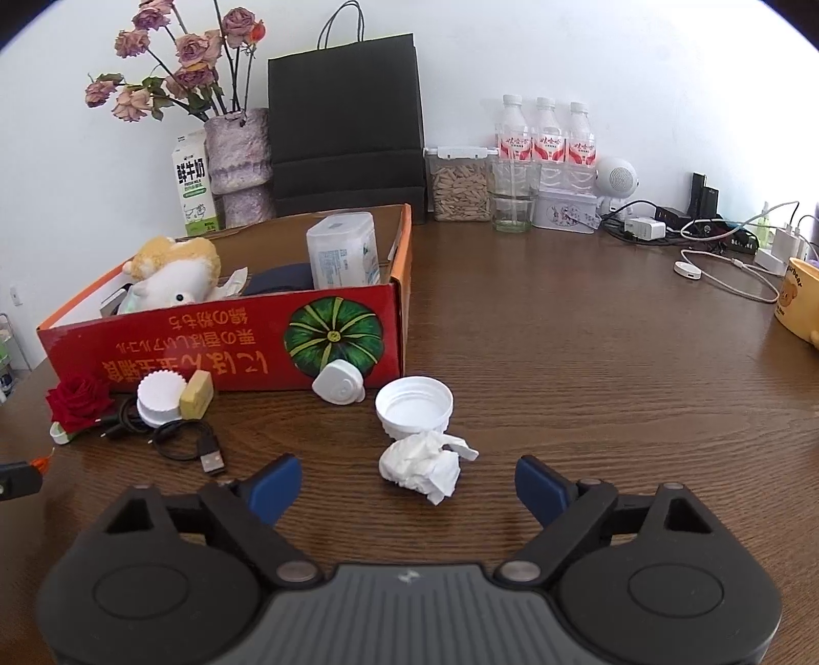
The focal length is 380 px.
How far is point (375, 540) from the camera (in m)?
0.15
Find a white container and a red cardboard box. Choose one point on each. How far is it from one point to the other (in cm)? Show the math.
White container: at (410, 405), depth ≈ 20.2 cm
Red cardboard box: at (274, 340), depth ≈ 21.4 cm
Offset in the image plane ≈ 8.8 cm
Depth offset = 21.4 - 20.2 = 1.2 cm
Total distance = sqrt(offset in the image plane^2 + depth offset^2) = sqrt(8.8^2 + 1.2^2) = 8.9 cm
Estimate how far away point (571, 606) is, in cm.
4.4
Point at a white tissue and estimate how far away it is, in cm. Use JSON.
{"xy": [416, 463], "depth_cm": 16.3}
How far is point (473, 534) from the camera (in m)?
0.15
